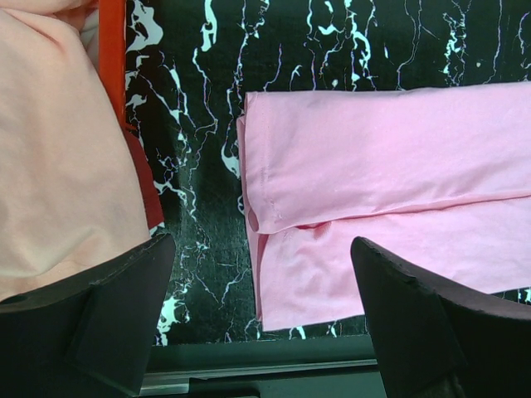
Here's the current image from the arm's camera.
Give the along-axis distance from the fingertip plane to the pink cloth seen at (421, 172).
(1) 269 millimetres
(2) 52 millimetres
(3) 90 millimetres
(4) 155 millimetres
Answer:
(4) 155 millimetres
Check whether the pink cloth seen at (421, 172) lies right of the TCP.
(1) No
(2) Yes
Answer:
(2) Yes
